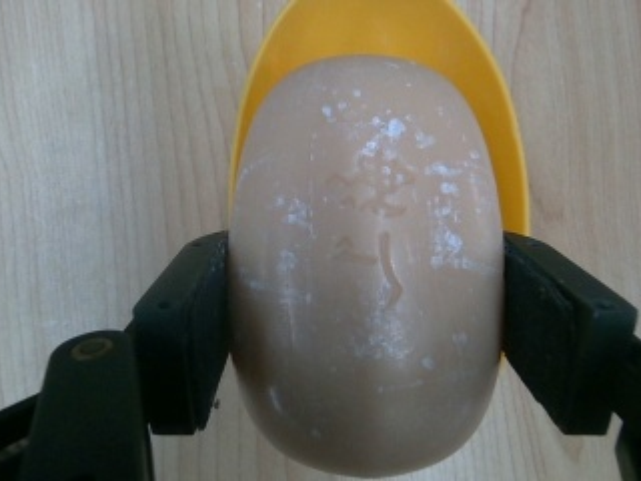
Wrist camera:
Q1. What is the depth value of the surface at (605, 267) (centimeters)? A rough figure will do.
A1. 17 cm.

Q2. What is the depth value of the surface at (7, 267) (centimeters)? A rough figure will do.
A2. 16 cm.

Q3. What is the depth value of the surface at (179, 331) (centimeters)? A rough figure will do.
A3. 7 cm.

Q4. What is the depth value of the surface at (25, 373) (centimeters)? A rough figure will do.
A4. 16 cm.

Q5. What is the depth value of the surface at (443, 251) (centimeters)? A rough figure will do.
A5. 8 cm.

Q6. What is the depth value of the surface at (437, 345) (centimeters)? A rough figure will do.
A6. 7 cm.

